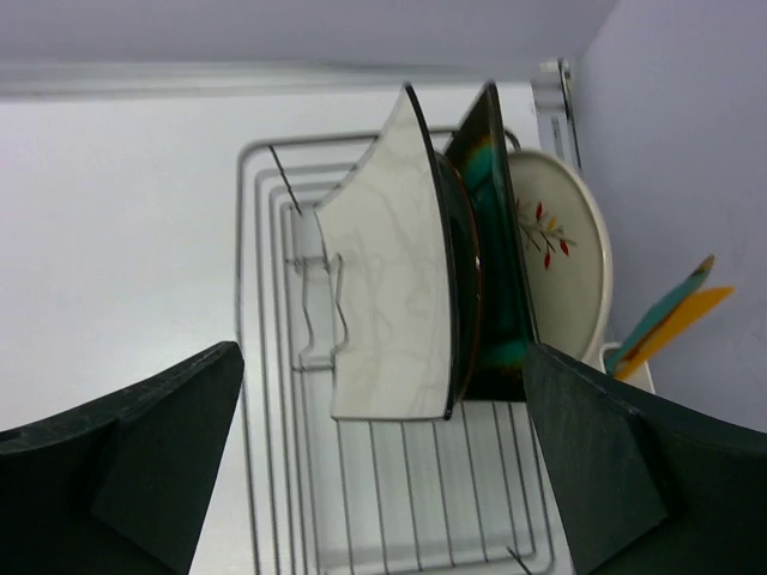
To move the plate @ <566, 240> toward the middle of the image, do I slide it right or left? Left
If the robot kept only the right half of the image, would the part of the plate @ <566, 240> still be visible? Yes
